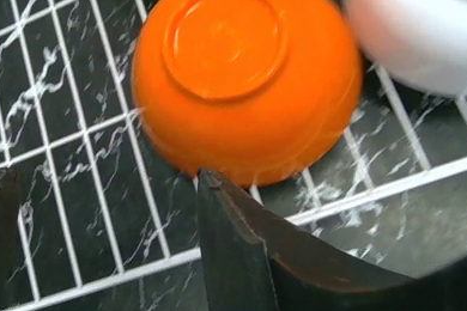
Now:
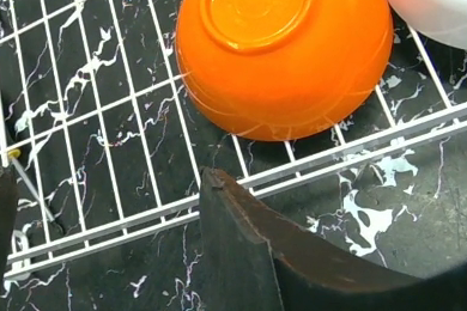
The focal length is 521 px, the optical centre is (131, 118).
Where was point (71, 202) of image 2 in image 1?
[16, 242]
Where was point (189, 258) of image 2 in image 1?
[147, 303]
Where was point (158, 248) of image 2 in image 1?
[113, 293]
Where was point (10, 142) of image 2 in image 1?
out of view
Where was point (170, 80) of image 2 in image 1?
[125, 116]
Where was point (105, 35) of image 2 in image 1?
[50, 56]
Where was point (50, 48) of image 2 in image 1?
out of view
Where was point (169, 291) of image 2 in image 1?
out of view
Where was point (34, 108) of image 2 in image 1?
out of view
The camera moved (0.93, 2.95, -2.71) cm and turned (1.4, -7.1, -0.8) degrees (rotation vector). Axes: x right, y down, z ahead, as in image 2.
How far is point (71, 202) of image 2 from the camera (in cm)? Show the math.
Same point in image 1: (16, 242)
Lens distortion: small
With the camera's turn undone = (16, 242) rotated by (-1.4, 7.1, 0.8) degrees = (80, 252)
Parallax in y = 252 - 202 = 50 px
Pixels from centre = 252 - 118 = 134 px
Depth = (focal length * move down - pixels from centre * move ahead) / parallax = (521 * 2.95 - 134 * (-2.71)) / 50 = (1536.95 - (-363.14)) / 50 = 1900.09 / 50 = 38.0 cm
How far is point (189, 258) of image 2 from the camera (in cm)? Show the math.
Same point in image 1: (147, 303)
Lens distortion: small
With the camera's turn undone = (147, 303) rotated by (-1.4, 7.1, 0.8) degrees = (210, 320)
Parallax in y = 320 - 258 = 62 px
Pixels from centre = 320 - 118 = 202 px
Depth = (focal length * move down - pixels from centre * move ahead) / parallax = (521 * 2.95 - 202 * (-2.71)) / 62 = (1536.95 - (-547.42)) / 62 = 2084.37 / 62 = 33.6 cm
